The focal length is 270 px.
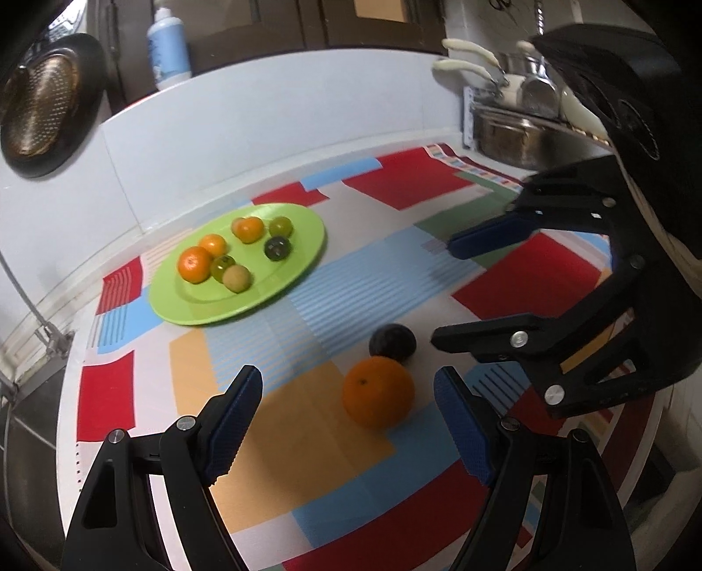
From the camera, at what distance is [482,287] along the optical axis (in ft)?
0.71

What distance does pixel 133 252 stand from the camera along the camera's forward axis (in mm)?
325

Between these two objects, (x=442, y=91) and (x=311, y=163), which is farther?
(x=442, y=91)

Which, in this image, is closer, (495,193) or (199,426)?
(199,426)

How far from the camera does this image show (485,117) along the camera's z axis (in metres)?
0.44

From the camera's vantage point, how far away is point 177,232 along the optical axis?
1.155ft

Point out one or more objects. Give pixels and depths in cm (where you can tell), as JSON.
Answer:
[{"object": "soap bottle", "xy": [169, 48]}, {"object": "pan", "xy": [39, 101]}, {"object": "lime green plate", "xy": [303, 259], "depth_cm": 24.9}, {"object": "dark round fruit", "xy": [392, 341], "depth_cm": 16.3}]

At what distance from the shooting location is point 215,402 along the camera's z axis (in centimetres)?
8.3

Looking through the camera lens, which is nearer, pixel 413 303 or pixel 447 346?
pixel 447 346

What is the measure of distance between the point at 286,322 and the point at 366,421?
11.6cm

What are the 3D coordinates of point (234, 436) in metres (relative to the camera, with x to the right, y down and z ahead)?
(-0.040, 0.049, 0.080)

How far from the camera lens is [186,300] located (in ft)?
0.80

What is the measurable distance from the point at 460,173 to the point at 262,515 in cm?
53.5

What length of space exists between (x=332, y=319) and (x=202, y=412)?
144 mm

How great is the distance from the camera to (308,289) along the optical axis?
244 millimetres

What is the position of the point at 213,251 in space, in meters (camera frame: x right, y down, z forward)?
(-0.156, -0.054, 0.282)

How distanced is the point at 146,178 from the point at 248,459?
40.0 cm

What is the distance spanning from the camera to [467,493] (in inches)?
4.27
